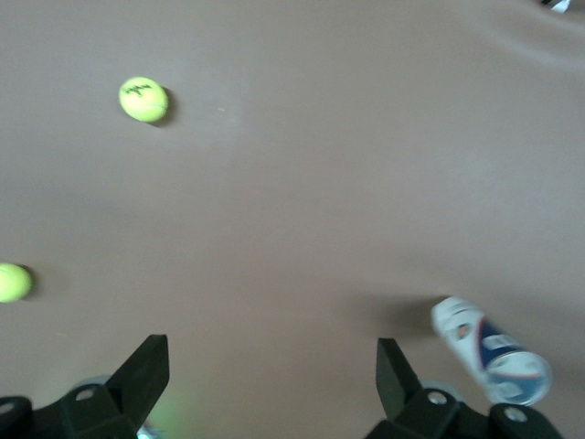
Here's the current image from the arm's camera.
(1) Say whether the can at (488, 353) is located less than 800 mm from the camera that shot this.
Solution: Yes
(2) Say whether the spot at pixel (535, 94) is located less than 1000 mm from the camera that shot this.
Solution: Yes
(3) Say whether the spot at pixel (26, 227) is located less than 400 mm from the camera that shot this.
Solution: No
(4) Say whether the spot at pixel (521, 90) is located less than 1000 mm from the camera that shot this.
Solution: Yes
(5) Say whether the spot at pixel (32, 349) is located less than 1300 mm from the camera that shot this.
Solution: Yes
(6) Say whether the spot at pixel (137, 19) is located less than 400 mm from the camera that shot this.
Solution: No
